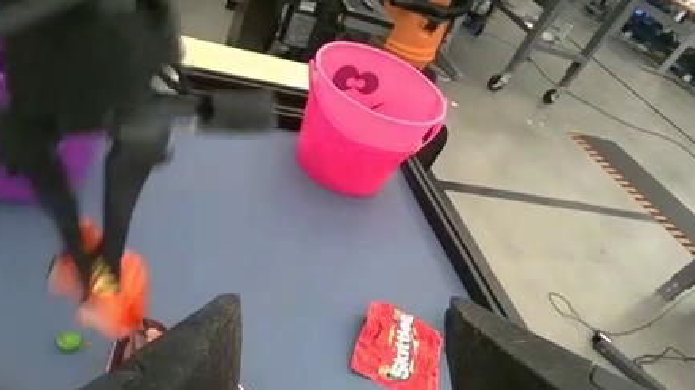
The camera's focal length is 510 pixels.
<question>Which would leave less of the scene visible when the robot holds it up to its camera, the pink basket located at (375, 116) or the red candy wrapper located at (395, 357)?
A) the pink basket
B) the red candy wrapper</question>
<answer>A</answer>
<question>If the pink basket located at (375, 116) were laid flat and centered on top of the red candy wrapper, would it overhang the edges?
A) yes
B) no</question>
<answer>A</answer>
